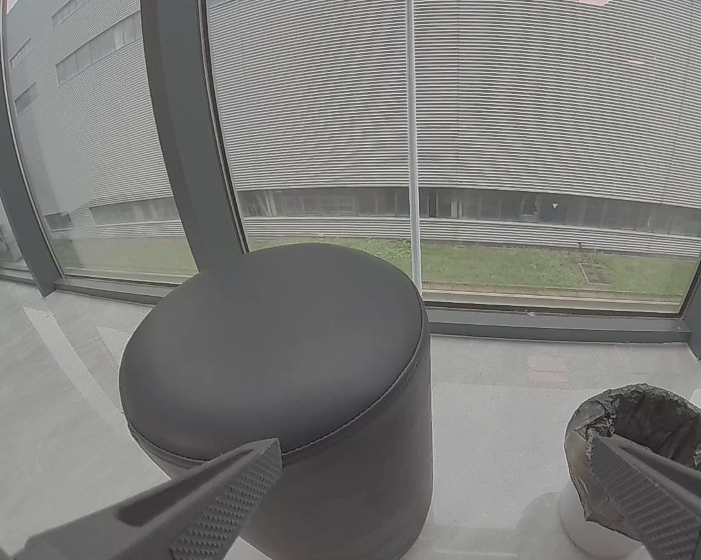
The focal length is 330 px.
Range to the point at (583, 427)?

0.328 m

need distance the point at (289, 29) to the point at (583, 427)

0.968 m

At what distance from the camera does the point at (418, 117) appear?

0.723 m

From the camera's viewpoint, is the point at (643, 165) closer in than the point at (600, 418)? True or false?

False

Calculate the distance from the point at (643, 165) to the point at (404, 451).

0.818 m

